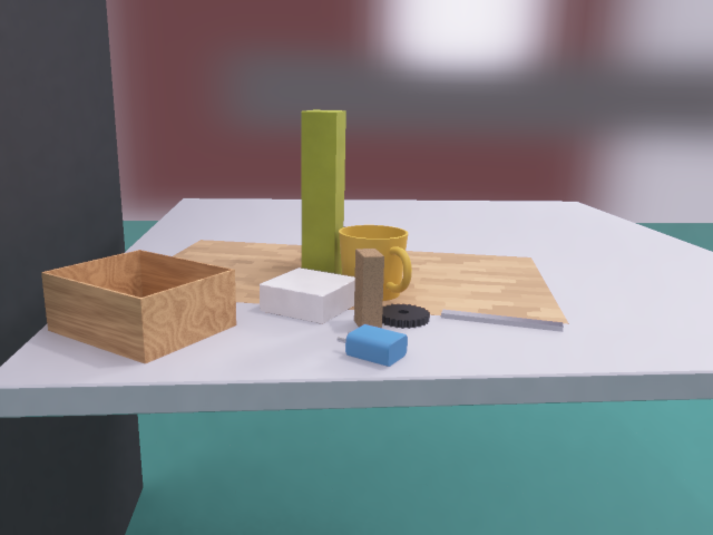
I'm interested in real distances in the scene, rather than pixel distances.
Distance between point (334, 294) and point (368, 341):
5 inches
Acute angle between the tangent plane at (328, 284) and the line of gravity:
90 degrees
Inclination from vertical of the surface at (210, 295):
0 degrees
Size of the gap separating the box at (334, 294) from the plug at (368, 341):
2 inches
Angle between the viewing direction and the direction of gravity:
75 degrees
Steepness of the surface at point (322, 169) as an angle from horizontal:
90 degrees
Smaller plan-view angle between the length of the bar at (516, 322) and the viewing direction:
75 degrees
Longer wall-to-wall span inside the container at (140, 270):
6 inches
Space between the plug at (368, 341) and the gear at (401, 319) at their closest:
2 inches
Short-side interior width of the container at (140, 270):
5 inches
